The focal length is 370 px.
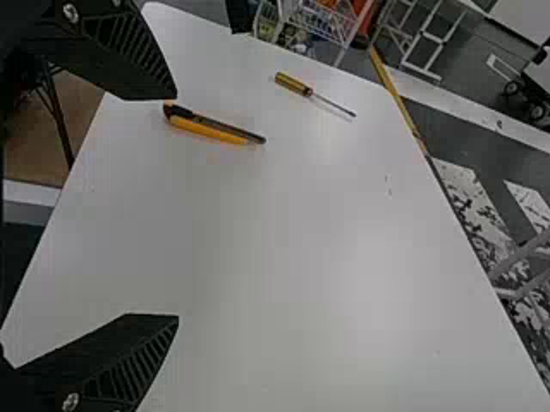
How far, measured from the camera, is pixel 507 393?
1.392 ft

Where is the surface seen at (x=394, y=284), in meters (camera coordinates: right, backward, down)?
(0.160, -0.485, 0.105)

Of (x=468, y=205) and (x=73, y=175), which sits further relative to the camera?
(x=468, y=205)

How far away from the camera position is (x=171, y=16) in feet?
2.500

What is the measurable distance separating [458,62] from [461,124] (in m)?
1.910

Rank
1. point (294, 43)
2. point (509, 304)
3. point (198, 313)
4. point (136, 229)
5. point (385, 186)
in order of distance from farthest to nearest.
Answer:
point (509, 304)
point (294, 43)
point (385, 186)
point (136, 229)
point (198, 313)

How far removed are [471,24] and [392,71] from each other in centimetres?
378.0

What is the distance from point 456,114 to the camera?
10.445 ft

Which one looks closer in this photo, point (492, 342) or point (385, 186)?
point (492, 342)

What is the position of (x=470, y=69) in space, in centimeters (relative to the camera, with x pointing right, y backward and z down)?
(247.3, -447.1, -173.9)

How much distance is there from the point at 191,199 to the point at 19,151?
1015mm

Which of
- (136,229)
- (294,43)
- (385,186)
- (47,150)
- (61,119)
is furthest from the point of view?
(294,43)

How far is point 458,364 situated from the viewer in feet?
1.410

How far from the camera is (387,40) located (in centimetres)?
381.6

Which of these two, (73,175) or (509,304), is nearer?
(73,175)

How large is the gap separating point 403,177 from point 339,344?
0.388 meters

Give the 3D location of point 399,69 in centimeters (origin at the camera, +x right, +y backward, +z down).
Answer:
(117.5, -339.9, -129.0)

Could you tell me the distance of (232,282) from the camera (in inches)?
15.93

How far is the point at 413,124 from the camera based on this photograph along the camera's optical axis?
8.775ft

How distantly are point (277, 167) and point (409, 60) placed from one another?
3626 millimetres

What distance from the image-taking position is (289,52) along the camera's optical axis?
866 mm

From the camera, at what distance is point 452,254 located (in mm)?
571

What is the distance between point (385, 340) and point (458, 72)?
452.1 cm
